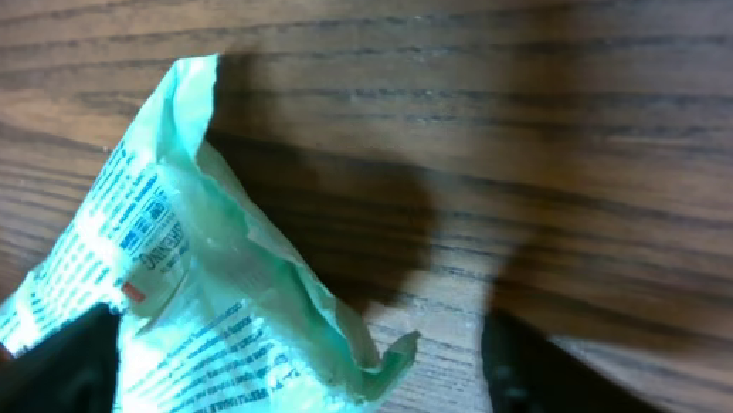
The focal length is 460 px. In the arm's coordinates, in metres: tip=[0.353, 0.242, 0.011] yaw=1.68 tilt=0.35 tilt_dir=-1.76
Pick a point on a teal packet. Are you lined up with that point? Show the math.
Teal packet: at (245, 345)
Where the gripper would land: (311, 330)
Gap right in the image ≈ -0.010 m
Gap up in the image ≈ -0.001 m
Image right, in the arm's axes = (cos(yaw), sin(yaw)) = (cos(1.68), sin(1.68)) = (-0.109, 0.994)
Image up, in the arm's axes = (-sin(yaw), cos(yaw)) = (-0.994, -0.109)
Move = gap right × image right + gap up × image up = -0.010 × (-0.109, 0.994) + (-0.001) × (-0.994, -0.109) = (0.002, -0.010) m
Goal = tip + move = (0.353, 0.242) + (0.002, -0.010) = (0.355, 0.232) m
Length of the move = √(0.002² + (-0.010)²) = 0.010 m
Lined up (within 0.02 m)? 0.010 < 0.02, so yes
